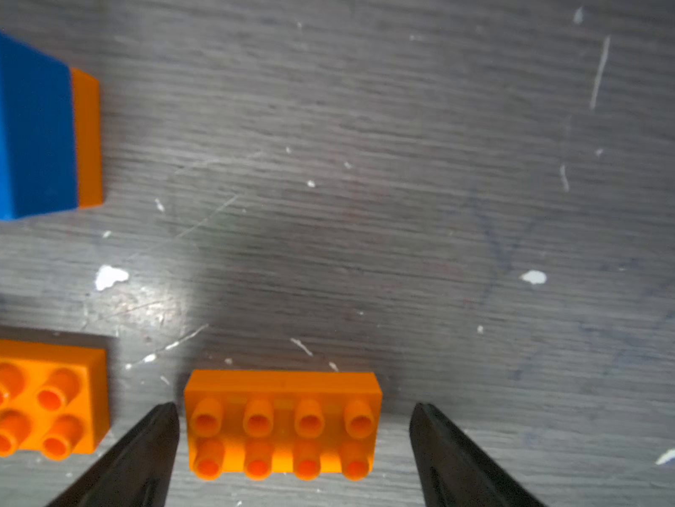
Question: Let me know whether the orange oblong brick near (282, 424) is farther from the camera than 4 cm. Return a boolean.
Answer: True

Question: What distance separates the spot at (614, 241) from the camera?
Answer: 10.1 cm.

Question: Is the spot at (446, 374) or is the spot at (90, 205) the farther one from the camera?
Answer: The spot at (446, 374).

